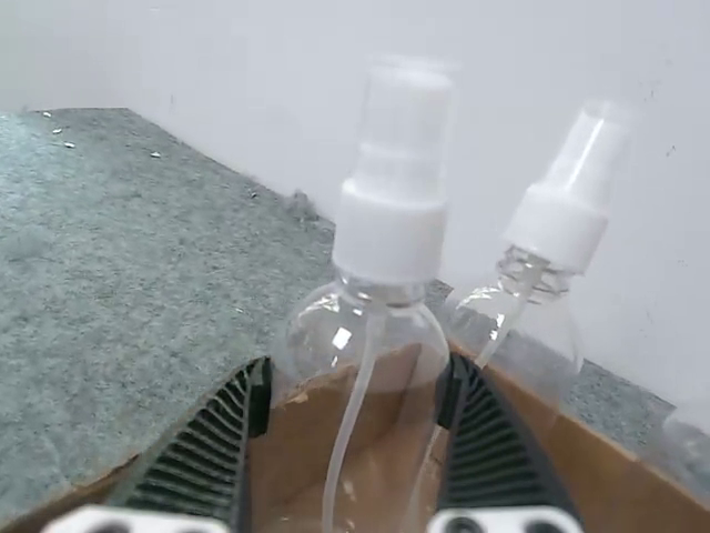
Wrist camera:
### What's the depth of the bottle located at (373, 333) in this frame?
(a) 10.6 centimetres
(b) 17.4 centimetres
a

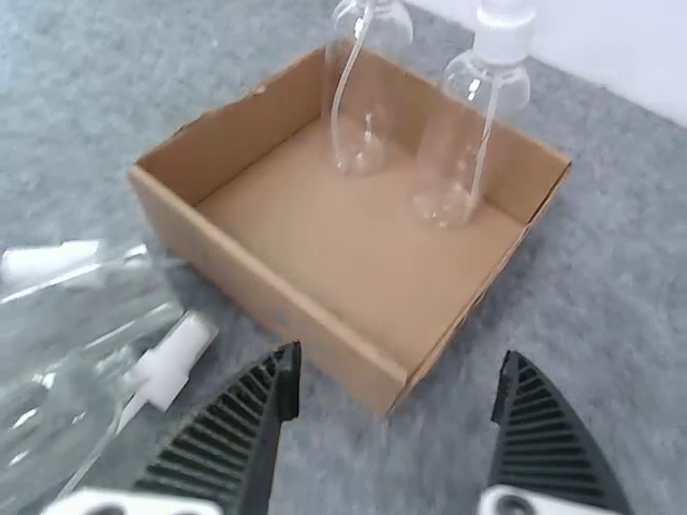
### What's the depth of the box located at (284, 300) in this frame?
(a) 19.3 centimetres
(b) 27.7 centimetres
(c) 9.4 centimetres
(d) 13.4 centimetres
a

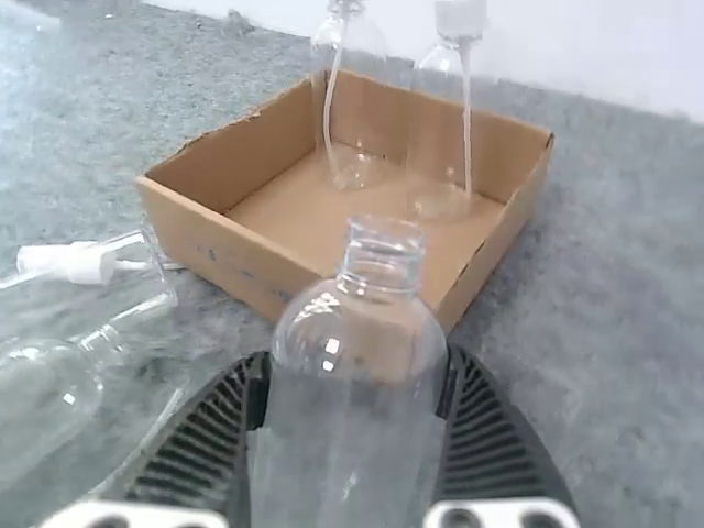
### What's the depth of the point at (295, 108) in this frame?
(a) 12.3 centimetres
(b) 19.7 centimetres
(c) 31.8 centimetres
c

